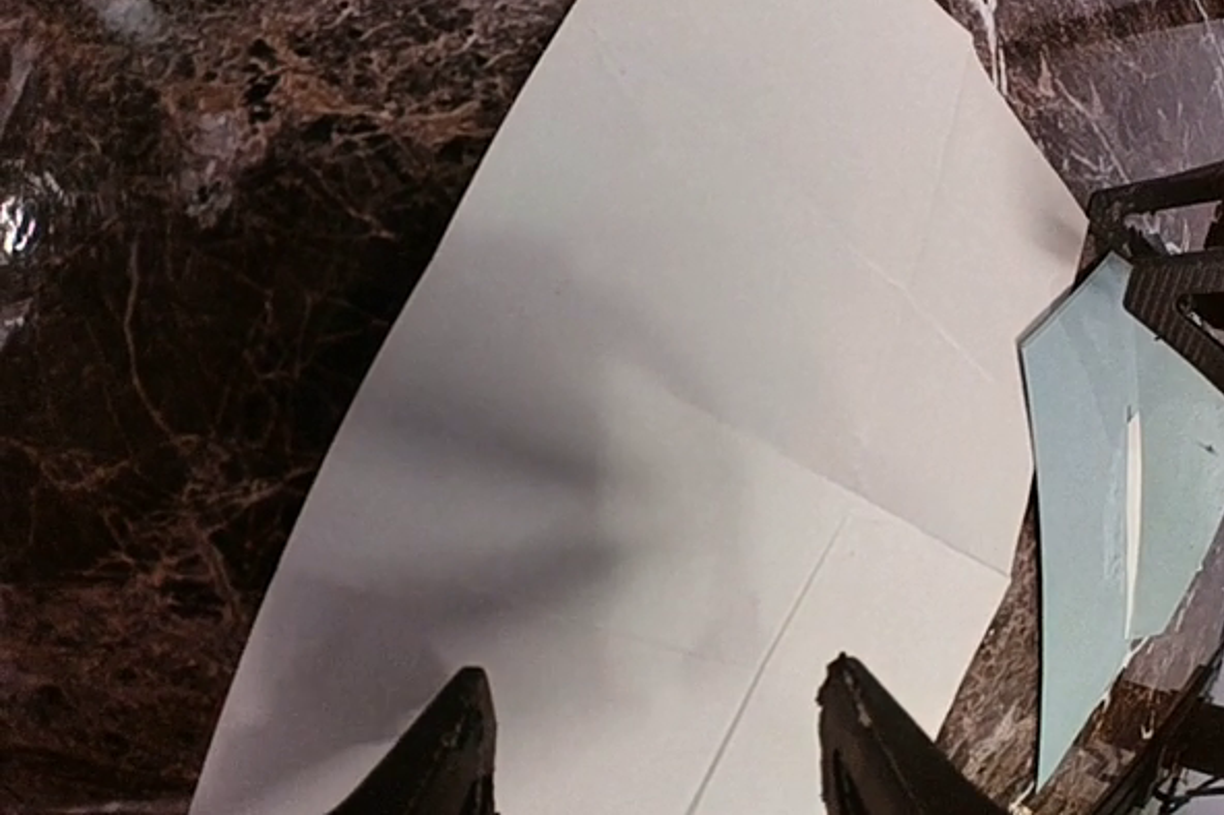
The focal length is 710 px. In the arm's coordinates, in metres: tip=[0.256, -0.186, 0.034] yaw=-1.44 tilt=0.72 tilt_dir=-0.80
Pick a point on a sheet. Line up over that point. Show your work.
Sheet: at (687, 431)
Going straight down, the gripper lands at: (581, 642)
Error right in the image ≈ 0.022 m
Error up in the image ≈ 0.034 m
Image right, in the arm's axes = (cos(yaw), sin(yaw)) = (cos(-1.44), sin(-1.44)) = (0.130, -0.991)
Image up, in the arm's axes = (-sin(yaw), cos(yaw)) = (0.991, 0.130)
Move = error right · image right + error up · image up = 0.022 · (0.130, -0.991) + 0.034 · (0.991, 0.130) = (0.037, -0.017) m
New position = tip + move = (0.256, -0.186) + (0.037, -0.017) = (0.293, -0.203) m
Length of the move = √(0.037² + (-0.017)²) = 0.041 m
Already lined up (within 0.02 m)? 0.041 ≥ 0.02, so no
